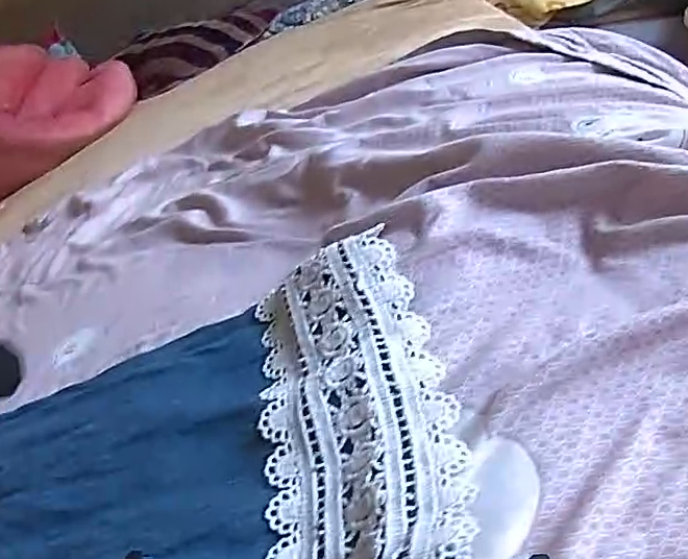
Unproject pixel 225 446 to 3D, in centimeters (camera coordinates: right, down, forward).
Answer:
(-4.4, 6.1, 23.0)

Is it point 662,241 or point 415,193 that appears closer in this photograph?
point 662,241

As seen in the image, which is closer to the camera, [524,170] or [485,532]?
[485,532]

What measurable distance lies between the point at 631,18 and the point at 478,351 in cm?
148.4

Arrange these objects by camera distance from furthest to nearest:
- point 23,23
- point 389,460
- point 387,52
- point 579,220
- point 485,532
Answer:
point 23,23 > point 387,52 > point 579,220 > point 389,460 > point 485,532

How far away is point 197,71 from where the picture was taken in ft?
5.495

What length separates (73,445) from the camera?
0.851 feet

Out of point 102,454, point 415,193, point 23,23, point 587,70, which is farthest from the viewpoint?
point 23,23

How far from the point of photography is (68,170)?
1211 millimetres

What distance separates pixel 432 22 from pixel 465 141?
770mm

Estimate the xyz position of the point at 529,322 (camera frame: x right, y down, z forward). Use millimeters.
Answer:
(74, 16, 248)

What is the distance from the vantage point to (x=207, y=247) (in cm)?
45.6

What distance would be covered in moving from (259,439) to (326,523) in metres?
0.051

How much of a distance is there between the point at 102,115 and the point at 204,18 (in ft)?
2.379

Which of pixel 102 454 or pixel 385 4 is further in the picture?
pixel 385 4

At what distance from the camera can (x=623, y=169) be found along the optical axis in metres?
0.283

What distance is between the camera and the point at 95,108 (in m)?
1.472

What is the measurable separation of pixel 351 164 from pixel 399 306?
19.7cm

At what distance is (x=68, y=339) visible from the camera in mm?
419

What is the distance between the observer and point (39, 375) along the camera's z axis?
15.41 inches

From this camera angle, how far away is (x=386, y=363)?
0.724 ft

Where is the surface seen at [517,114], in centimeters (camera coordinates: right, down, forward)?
(11.4, -11.3, 40.9)

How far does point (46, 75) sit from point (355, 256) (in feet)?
5.214
